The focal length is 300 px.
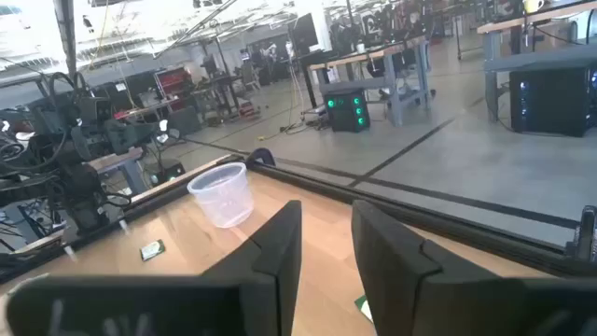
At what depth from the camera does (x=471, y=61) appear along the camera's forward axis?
3565 millimetres

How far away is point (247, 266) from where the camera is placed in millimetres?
61

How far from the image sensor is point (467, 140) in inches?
99.97

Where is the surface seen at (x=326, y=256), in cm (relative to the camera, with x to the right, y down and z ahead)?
(3.6, 11.2, 38.1)

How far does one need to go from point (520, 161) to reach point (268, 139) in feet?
10.30

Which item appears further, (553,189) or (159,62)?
(159,62)

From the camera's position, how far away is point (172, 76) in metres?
4.65

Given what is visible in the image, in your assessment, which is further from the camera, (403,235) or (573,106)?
(573,106)

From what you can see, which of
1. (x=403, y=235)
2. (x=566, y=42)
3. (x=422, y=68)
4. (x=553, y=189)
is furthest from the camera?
(x=422, y=68)

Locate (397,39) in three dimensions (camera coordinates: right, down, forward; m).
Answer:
(1.120, -1.429, 3.374)

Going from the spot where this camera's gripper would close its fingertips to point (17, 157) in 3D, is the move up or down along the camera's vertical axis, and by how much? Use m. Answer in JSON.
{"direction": "up", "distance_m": 0.036}

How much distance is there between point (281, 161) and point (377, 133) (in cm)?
112.0

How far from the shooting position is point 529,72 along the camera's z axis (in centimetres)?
231.4

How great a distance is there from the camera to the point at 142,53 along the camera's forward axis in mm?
4440

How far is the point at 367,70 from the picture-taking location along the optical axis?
3520 mm

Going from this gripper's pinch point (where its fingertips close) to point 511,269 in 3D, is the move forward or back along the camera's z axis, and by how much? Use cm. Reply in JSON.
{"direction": "forward", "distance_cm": 17.4}

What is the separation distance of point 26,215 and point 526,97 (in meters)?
3.41

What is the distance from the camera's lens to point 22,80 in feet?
12.96

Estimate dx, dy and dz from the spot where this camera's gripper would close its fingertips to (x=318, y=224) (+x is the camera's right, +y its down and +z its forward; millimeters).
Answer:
(20, 68, 345)

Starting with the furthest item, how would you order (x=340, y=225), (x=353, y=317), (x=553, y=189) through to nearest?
(x=553, y=189) → (x=340, y=225) → (x=353, y=317)

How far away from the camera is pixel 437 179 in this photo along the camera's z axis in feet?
6.92

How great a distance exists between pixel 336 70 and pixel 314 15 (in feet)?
2.36

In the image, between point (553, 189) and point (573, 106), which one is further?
point (573, 106)

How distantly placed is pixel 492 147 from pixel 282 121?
3.00 metres

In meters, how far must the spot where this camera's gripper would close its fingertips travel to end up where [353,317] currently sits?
0.22

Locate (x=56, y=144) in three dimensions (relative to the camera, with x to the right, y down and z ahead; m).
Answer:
(-0.459, -0.043, 0.567)

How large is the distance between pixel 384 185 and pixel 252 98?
331.0 centimetres
